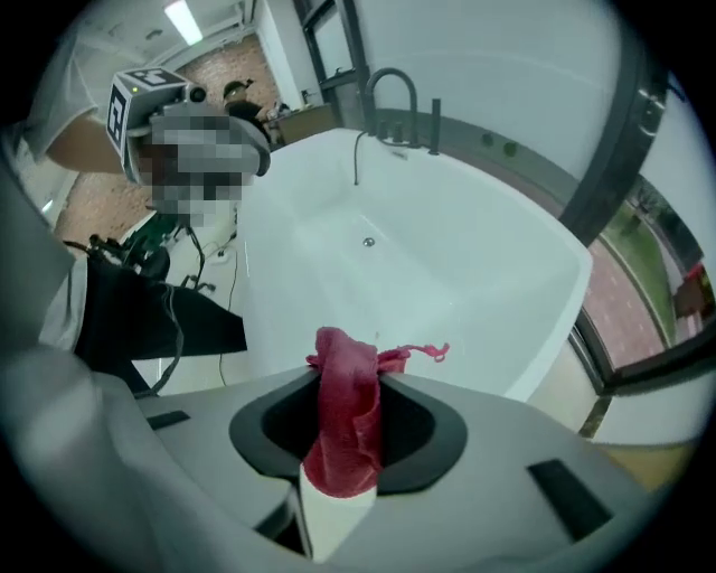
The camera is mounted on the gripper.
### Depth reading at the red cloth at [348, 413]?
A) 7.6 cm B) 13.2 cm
A

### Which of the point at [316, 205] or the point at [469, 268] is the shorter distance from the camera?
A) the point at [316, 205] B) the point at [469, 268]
B

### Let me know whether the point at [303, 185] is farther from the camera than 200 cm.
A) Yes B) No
B

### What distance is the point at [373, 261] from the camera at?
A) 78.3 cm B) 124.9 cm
A

